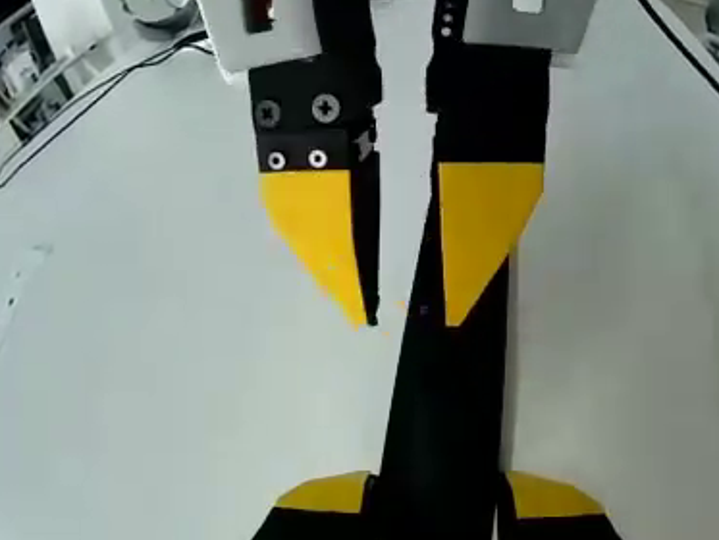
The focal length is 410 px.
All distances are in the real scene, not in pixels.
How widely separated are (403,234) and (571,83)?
0.184 metres

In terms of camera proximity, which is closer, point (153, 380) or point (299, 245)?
point (299, 245)

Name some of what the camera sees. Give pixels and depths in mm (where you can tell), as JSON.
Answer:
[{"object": "white table", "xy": [112, 394], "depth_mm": 182}, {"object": "slim black remote", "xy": [440, 432], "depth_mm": 127}, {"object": "black cable", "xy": [93, 95]}]

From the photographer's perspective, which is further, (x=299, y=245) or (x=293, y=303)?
(x=293, y=303)

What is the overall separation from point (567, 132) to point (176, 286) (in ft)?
0.808

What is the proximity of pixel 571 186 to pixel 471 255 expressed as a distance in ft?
0.462

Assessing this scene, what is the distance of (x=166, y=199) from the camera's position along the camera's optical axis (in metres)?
0.271

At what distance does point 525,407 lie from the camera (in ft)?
0.432

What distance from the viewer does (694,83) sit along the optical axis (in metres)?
0.223

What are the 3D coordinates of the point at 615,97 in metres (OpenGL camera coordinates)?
(0.176, 0.125, -0.227)

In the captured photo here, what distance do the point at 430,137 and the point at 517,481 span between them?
0.200m

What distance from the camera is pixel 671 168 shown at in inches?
6.98

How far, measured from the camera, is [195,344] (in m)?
0.187

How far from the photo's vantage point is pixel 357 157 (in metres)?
0.080

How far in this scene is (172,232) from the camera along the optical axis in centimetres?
24.4

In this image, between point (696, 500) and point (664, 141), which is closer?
point (696, 500)

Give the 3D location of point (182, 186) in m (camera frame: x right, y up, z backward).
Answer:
(-0.133, 0.060, -0.275)

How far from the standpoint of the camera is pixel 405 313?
0.553 ft
